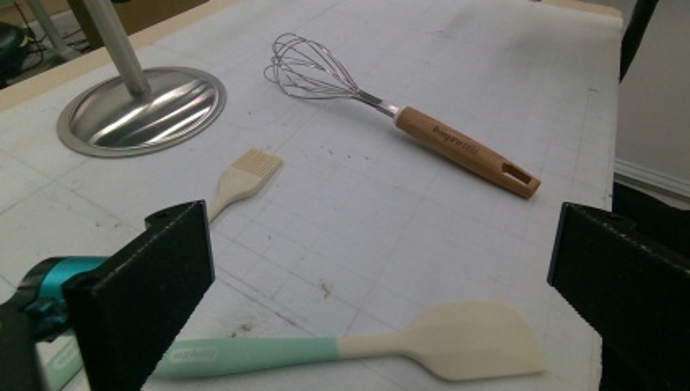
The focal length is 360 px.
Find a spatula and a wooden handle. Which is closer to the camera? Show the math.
Spatula: at (471, 339), depth ≈ 18.9 cm
Wooden handle: at (466, 150), depth ≈ 27.1 cm
Compare the depths: 18.9 < 27.1
Answer: spatula
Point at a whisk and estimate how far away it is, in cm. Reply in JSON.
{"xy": [305, 69], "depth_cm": 38.8}
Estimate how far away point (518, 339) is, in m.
0.190
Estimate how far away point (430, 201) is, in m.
0.259
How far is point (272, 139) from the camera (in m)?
0.304
